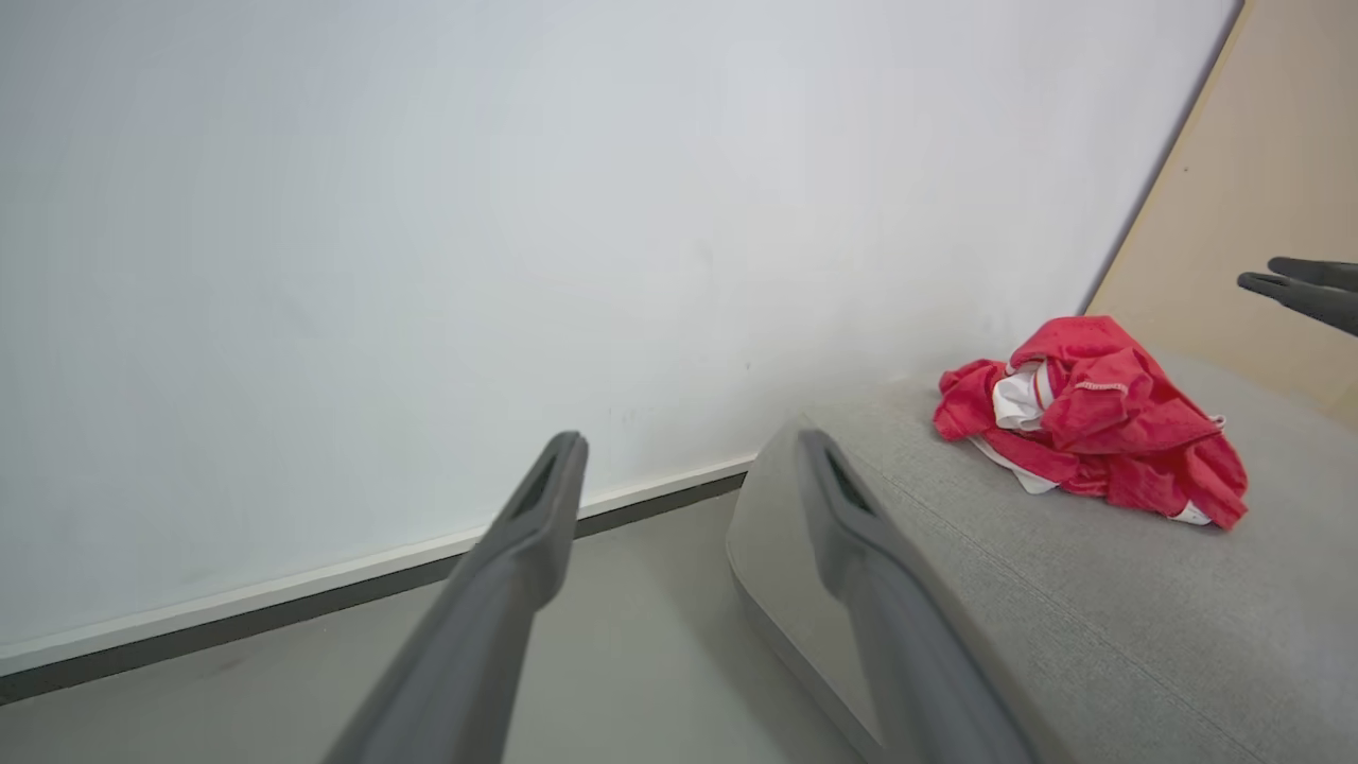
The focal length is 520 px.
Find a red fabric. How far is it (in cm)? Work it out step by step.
Pixel: (1129, 447)
Edge pixels: (1072, 493), (1136, 342)
Apparent size = sqrt((1136 - 1072)^2 + (493 - 342)^2) = 164 px
Physical size ≈ 13.9 cm
Depth = focal length * physical size / apparent size = 520 * 13.9 / 164 = 44.1 cm
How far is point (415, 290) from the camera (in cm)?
48.6
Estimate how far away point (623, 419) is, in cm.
72.1
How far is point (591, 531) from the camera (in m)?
0.795
